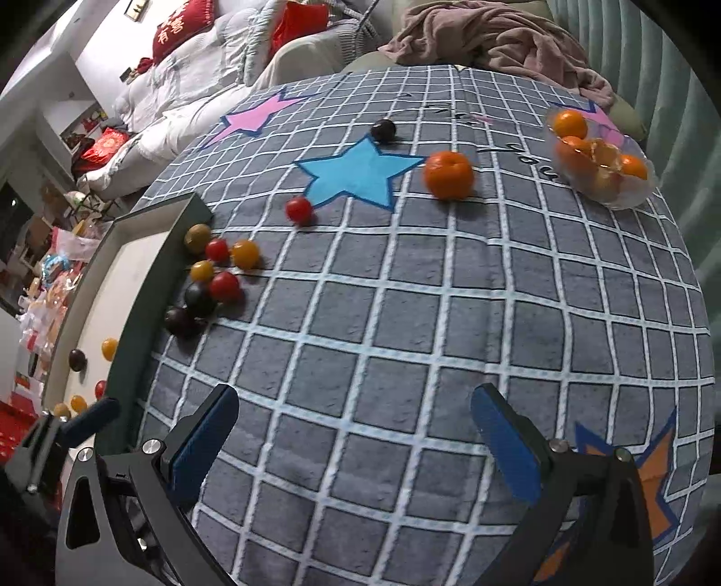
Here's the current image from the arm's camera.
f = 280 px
1. Compared with the surface at x=526, y=328, is the surface at x=217, y=315 farther from the camera?
yes
2. Compared with the surface at x=461, y=478, is the surface at x=245, y=362 farther from the camera?
yes
3. How far into the scene is the surface at x=262, y=355, counting from the camera?
roughly 16.4 cm
4. i need the depth for the surface at x=374, y=238
roughly 18.6 cm
5. 30 cm — is the surface at x=121, y=348 closer than that to the camera?
yes
6. I need the actual distance from the surface at x=121, y=348 to the surface at x=374, y=238, not the on-screen one.
roughly 21.2 cm
7. How far is it from the surface at x=262, y=355 over to the surface at x=245, y=362?
roughly 1.3 cm
